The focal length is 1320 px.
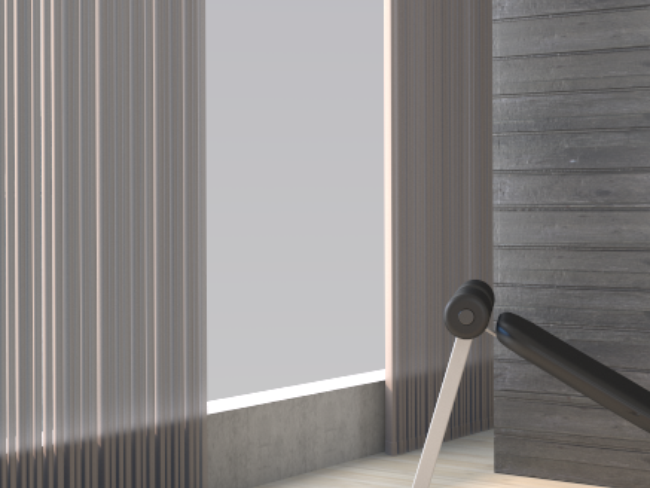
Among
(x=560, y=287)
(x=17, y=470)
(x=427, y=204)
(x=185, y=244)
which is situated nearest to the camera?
(x=17, y=470)

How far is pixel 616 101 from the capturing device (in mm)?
4081

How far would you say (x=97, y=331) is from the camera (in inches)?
147

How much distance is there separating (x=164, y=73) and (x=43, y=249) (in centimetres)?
64

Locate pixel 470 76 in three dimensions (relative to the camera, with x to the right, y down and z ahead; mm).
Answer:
(568, -653, 5107)

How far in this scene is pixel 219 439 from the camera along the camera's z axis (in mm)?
4174

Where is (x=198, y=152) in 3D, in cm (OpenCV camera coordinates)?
(-37, -27, 400)

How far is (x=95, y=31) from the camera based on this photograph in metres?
3.72

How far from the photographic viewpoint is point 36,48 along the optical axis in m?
3.51

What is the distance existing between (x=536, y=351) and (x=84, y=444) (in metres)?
1.71

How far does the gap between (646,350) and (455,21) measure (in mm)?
1610

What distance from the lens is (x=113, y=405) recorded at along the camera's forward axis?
12.3 feet

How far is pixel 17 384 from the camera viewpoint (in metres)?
3.54

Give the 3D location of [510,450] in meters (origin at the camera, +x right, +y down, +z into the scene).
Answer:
(0.62, 0.69, 4.37)

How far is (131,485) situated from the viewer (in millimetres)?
3841

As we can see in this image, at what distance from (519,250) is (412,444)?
0.93 m

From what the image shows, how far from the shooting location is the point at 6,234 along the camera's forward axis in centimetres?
351

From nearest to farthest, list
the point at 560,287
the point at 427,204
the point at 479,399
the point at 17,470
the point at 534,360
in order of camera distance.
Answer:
the point at 534,360 < the point at 17,470 < the point at 560,287 < the point at 427,204 < the point at 479,399

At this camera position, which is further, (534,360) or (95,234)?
(95,234)

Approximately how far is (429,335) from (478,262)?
1.39 feet

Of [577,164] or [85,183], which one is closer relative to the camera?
[85,183]

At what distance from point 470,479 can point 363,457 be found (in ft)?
1.77

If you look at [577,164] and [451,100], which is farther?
[451,100]
